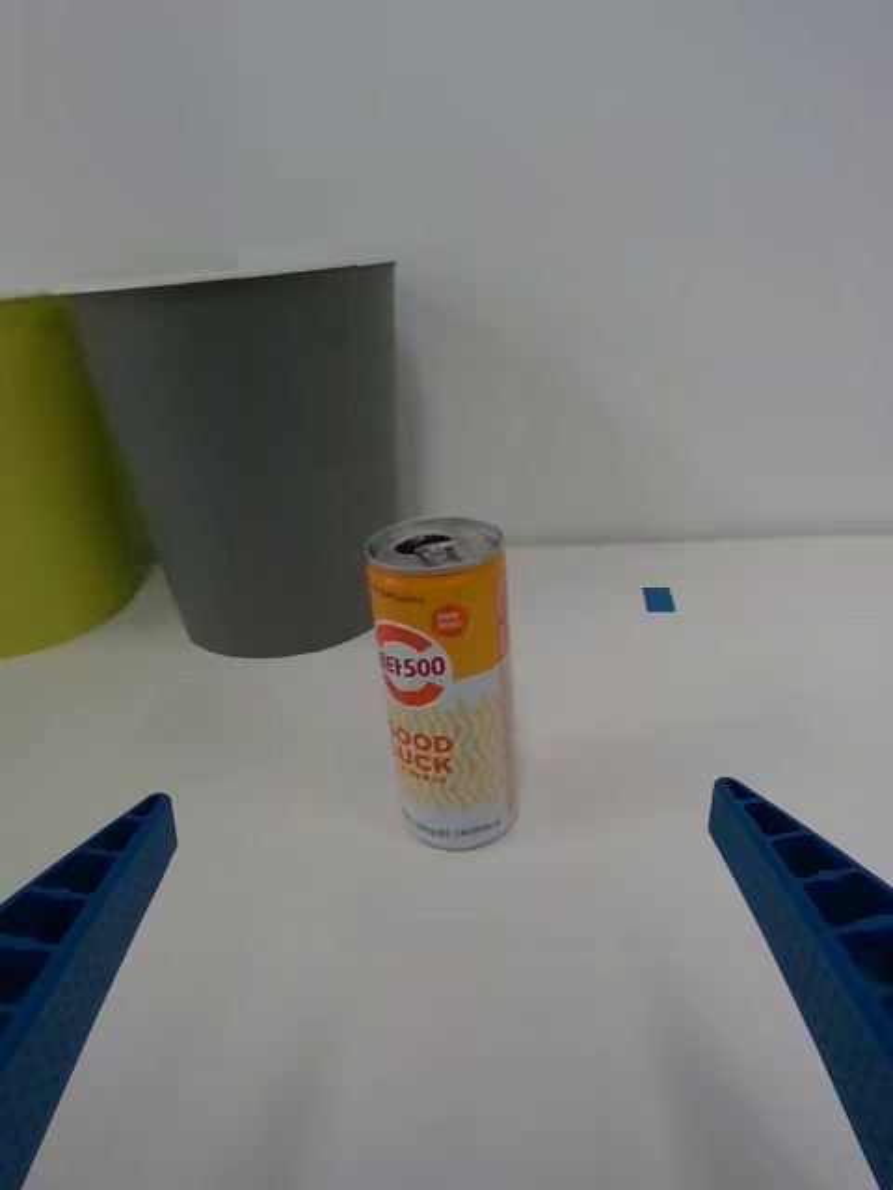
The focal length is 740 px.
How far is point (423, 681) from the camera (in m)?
0.269
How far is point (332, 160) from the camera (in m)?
0.501
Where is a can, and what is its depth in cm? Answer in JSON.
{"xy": [438, 605], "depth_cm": 25.3}
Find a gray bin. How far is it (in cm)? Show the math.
Pixel: (259, 452)
Endpoints: (230, 277), (263, 654)
Size in pixels = √((263 − 230)² + (654 − 277)²) = 378 px
True size ≈ 22.3 cm
Distance from the camera = focal length × true size ÷ size in pixels = 740 × 22.3 ÷ 378 = 43.7 cm
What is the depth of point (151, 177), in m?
0.517
